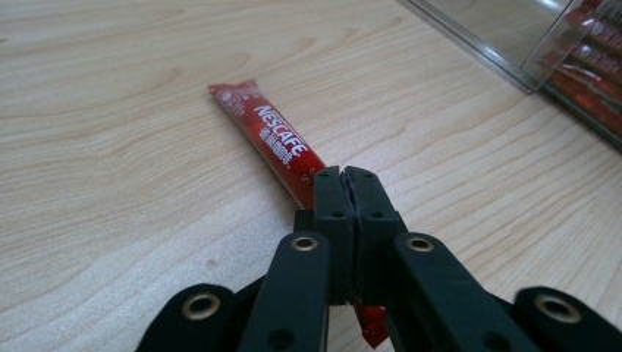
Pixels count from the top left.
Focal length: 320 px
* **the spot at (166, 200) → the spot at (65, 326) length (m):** 0.051
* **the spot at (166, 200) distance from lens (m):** 0.129
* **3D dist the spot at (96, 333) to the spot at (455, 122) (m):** 0.191
